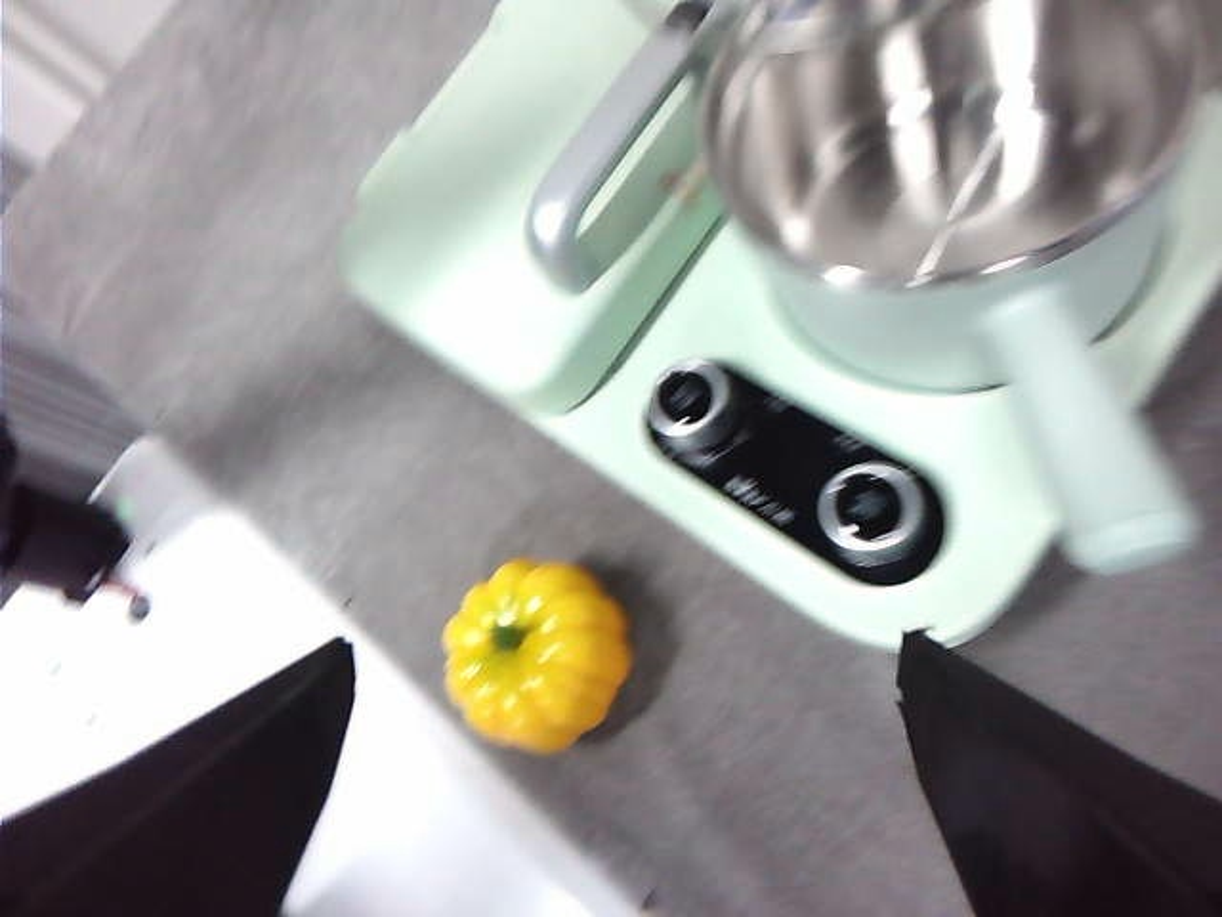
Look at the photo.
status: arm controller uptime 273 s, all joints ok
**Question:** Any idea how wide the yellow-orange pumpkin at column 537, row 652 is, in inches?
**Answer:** Probably around 3.2 in.

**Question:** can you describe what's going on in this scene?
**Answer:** a mint green kitchen appliance with a shiny metal pot on it sits on a grey surface, with a small yellow-orange pumpkin nearby. the dark jaws of a gripper poke in from the bottom corners, and the picture is a bit blurry.

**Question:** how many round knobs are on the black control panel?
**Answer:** two

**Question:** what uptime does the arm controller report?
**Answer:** the arm controller reports an uptime of 273 s.

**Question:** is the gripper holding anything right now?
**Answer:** no, it's empty

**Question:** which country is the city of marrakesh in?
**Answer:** morocco

